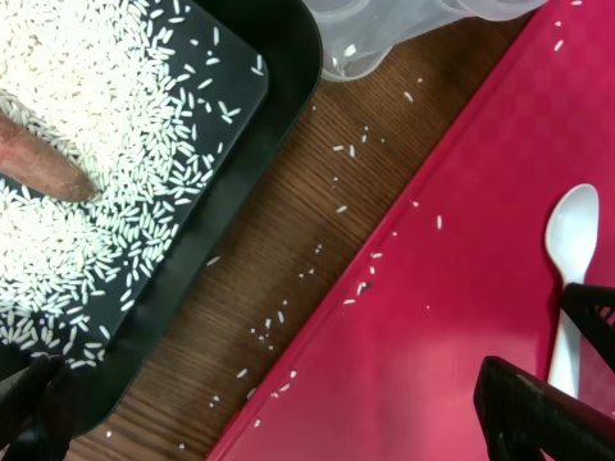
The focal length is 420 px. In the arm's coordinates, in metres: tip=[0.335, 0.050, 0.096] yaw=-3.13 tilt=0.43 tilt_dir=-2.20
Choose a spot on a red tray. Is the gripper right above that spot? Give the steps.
Red tray: pixel (572, 121)
Spot straight below the gripper: (215, 277)
Gap right in the image ≈ 0.208 m
Gap up in the image ≈ 0.083 m
Image right, in the arm's axes = (cos(yaw), sin(yaw)) = (cos(-3.13), sin(-3.13)) = (-1.000, -0.012)
Image up, in the arm's axes = (-sin(yaw), cos(yaw)) = (0.012, -1.000)
Move = gap right × image right + gap up × image up = 0.208 × (-1.000, -0.012) + 0.083 × (0.012, -1.000) = (-0.207, -0.085) m
New position = tip + move = (0.335, 0.050) + (-0.207, -0.085) = (0.128, -0.035) m
Distance to move = √((-0.207)² + (-0.085)²) = 0.224 m
Lined up (within 0.02 m)? 0.224 ≥ 0.02, so no
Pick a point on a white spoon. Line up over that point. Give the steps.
White spoon: pixel (572, 234)
Spot straight below the gripper: (215, 277)
Gap right in the image ≈ 0.216 m
Gap up in the image ≈ 0.015 m
Image right, in the arm's axes = (cos(yaw), sin(yaw)) = (cos(-3.13), sin(-3.13)) = (-1.000, -0.012)
Image up, in the arm's axes = (-sin(yaw), cos(yaw)) = (0.012, -1.000)
Move = gap right × image right + gap up × image up = 0.216 × (-1.000, -0.012) + 0.015 × (0.012, -1.000) = (-0.216, -0.018) m
New position = tip + move = (0.335, 0.050) + (-0.216, -0.018) = (0.119, 0.032) m
Distance to move = √((-0.216)² + (-0.018)²) = 0.217 m
Lined up already (within 0.02 m)? 0.217 ≥ 0.02, so no
